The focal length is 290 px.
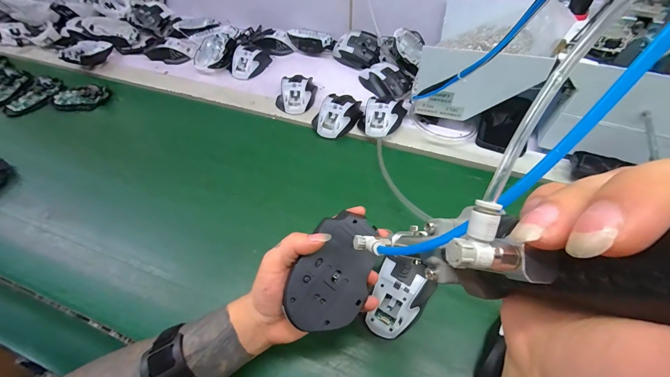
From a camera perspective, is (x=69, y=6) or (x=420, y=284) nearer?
(x=420, y=284)

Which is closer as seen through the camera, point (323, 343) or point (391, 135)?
point (323, 343)

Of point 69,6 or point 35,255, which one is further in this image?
point 69,6

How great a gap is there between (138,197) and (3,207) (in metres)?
0.202

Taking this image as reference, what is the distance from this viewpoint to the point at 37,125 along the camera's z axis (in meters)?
0.597

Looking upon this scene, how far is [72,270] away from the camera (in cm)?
39.9

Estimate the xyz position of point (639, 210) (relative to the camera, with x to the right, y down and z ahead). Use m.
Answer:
(0.079, 0.006, 0.076)

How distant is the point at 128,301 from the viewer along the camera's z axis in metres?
0.373

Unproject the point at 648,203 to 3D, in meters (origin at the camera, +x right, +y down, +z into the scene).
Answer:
(0.081, 0.004, 0.076)

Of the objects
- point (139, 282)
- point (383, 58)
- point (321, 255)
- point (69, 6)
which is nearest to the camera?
point (321, 255)

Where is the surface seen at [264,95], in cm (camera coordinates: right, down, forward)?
(-14.6, -19.4, 61.1)

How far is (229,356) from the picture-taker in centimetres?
27.5

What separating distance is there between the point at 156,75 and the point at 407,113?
1.921ft

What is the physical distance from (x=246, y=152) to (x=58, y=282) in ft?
1.029

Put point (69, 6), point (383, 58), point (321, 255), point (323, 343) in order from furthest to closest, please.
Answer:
point (69, 6) → point (383, 58) → point (323, 343) → point (321, 255)

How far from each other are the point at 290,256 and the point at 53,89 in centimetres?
72.8

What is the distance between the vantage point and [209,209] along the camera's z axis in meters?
0.466

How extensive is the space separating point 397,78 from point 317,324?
20.24 inches

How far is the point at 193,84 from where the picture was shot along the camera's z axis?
661mm

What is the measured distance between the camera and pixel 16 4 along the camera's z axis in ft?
2.472

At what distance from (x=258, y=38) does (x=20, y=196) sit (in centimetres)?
55.5

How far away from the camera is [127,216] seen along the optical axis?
0.466 metres

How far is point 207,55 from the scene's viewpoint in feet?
2.256
